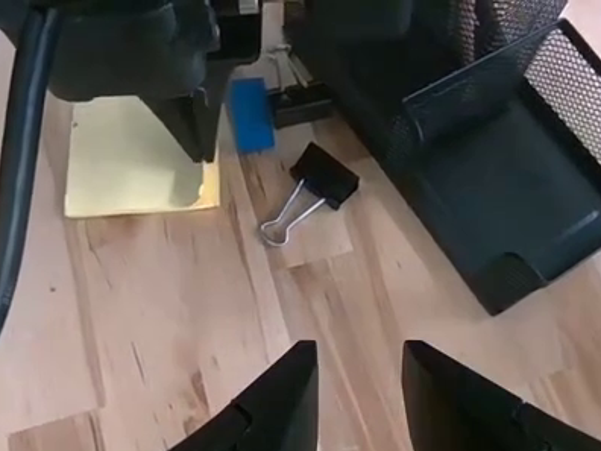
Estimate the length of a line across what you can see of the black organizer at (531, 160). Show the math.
Actual size ~ 11.4 cm
Edge pixels: (388, 175), (578, 34)
Apparent size = sqrt((578 - 388)**2 + (175 - 34)**2) = 237 px
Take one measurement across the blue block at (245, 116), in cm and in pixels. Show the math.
Actual size ~ 2.2 cm
Edge pixels: (231, 119), (269, 111)
Apparent size = sqrt((269 - 231)**2 + (119 - 111)**2) = 39 px
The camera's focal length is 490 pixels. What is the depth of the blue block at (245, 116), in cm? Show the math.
Depth = focal length * actual size / apparent size = 490 * 2.2 / 39 = 27.6 cm
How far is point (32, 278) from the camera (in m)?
0.24
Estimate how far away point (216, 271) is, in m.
0.24
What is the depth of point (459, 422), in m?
0.07
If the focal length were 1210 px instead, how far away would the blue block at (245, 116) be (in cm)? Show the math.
Depth = focal length * actual size / apparent size = 1210 * 2.2 / 39 = 68.3 cm
